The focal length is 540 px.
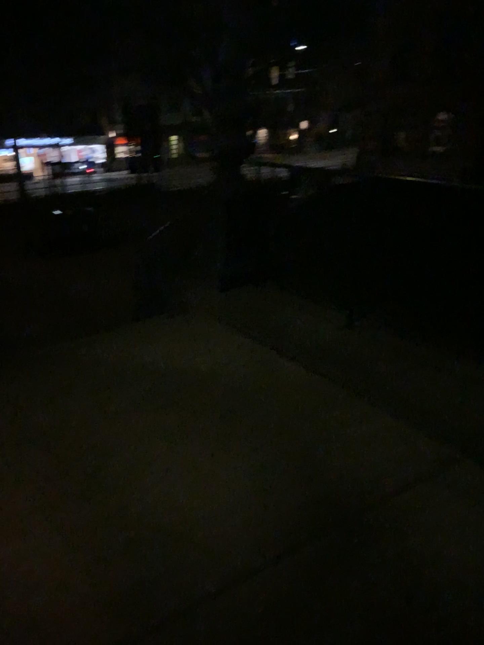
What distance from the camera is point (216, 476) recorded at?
94.7 inches

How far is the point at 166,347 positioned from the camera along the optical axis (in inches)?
150

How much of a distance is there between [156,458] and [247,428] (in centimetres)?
51

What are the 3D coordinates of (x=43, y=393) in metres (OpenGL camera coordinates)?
(-1.17, -0.46, -3.17)

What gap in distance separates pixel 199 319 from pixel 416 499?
2384mm

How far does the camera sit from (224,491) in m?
2.31

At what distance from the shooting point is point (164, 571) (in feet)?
6.23

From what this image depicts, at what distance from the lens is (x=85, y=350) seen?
380 cm

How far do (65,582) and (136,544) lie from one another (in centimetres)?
27

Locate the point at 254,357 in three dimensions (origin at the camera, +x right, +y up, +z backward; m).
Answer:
(0.09, -0.28, -3.60)

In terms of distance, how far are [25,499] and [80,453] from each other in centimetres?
36

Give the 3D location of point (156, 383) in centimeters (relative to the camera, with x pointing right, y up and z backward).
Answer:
(-52, -41, -329)

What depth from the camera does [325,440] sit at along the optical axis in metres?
2.67

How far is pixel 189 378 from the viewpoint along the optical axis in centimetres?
335

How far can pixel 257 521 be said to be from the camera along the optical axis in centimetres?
214

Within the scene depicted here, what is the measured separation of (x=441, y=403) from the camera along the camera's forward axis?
2.77 meters
